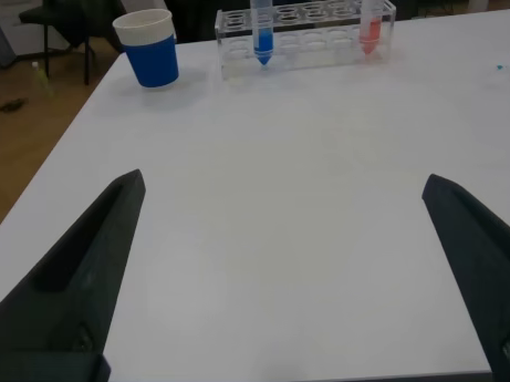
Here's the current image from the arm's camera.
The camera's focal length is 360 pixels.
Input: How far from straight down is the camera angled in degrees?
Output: 48°
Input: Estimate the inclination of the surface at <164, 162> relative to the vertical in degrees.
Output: 90°
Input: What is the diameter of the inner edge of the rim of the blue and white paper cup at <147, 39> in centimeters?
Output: 6.3 centimetres
